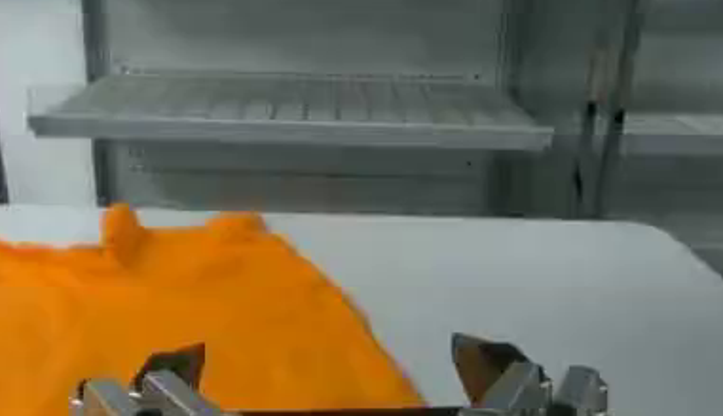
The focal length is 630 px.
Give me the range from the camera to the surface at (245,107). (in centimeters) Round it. The estimated depth of the surface at (245,107) from the camera is 115 cm.
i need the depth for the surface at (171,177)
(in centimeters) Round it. From where the picture was taken, the surface at (171,177) is about 144 cm away.
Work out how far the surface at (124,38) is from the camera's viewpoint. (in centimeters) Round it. Along the camera's viewing axis, the surface at (124,38) is 136 cm out.
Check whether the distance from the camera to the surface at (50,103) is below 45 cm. No
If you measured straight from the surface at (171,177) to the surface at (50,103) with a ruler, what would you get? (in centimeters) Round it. Between the surface at (171,177) and the surface at (50,103), the distance is 37 cm.
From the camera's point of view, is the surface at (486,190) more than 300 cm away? No
